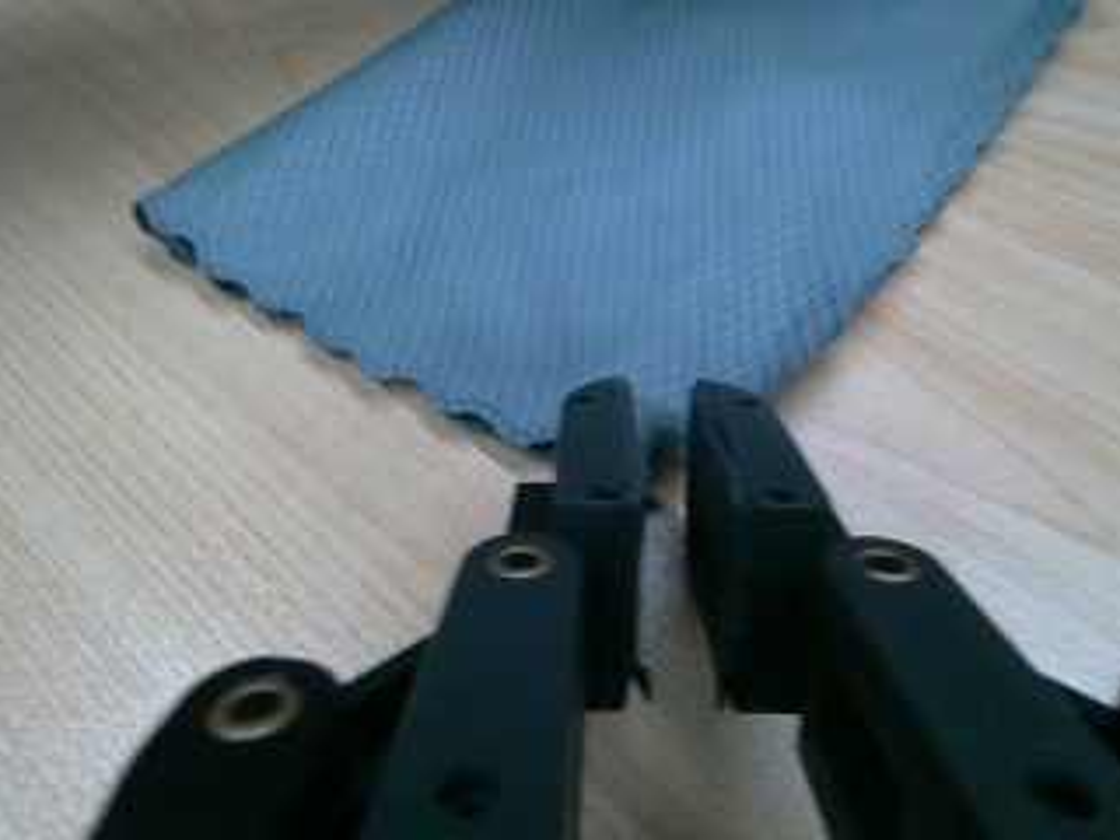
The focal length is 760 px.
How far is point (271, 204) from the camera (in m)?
0.144
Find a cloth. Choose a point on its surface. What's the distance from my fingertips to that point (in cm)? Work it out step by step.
Where the fingertips would meet: at (657, 464), depth ≈ 11.2 cm
Cloth: at (607, 187), depth ≈ 14.5 cm
Forward = object depth - fingertip depth = 14.5 - 11.2 = 3.3 cm
Right of the fingertips ≈ -0.7 cm
Down from the fingertips ≈ -5.1 cm
Distance = √(forward² + right² + down²) = √(3.3² + (-0.7)² + (-5.1)²) = 6.1 cm
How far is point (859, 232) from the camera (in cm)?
13.3
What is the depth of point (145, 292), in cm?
14.5
